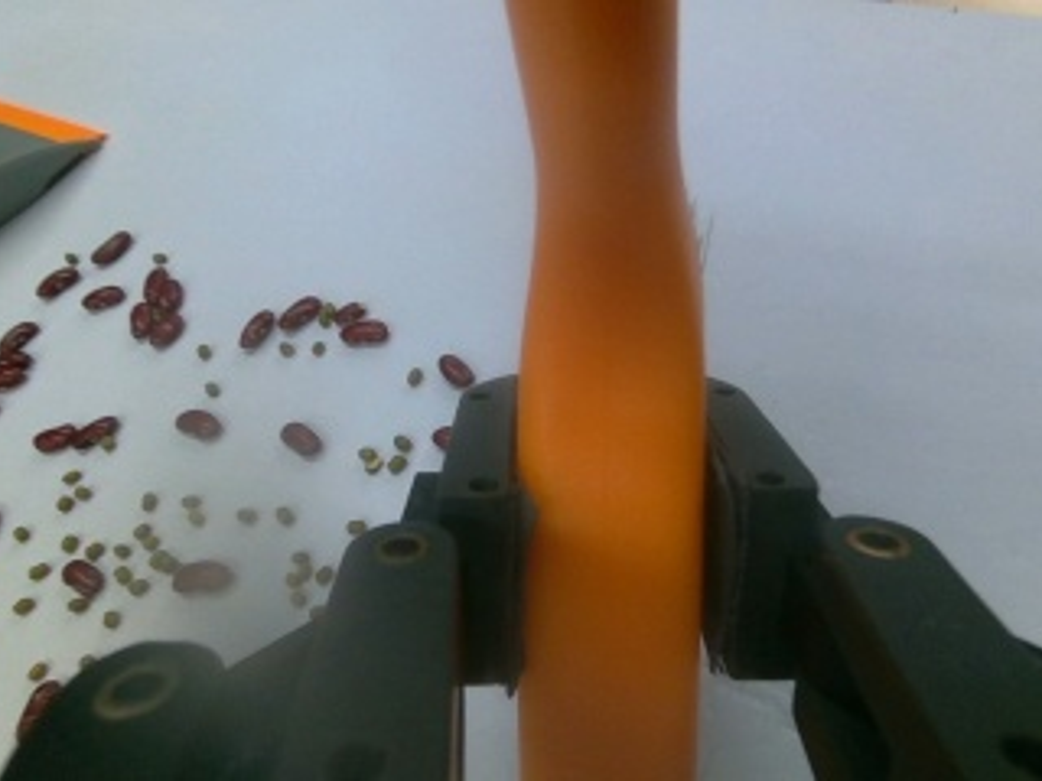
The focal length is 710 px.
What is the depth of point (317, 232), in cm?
26.9
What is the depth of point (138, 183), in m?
0.306
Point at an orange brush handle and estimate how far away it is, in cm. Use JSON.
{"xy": [613, 395], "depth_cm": 8.2}
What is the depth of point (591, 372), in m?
0.083
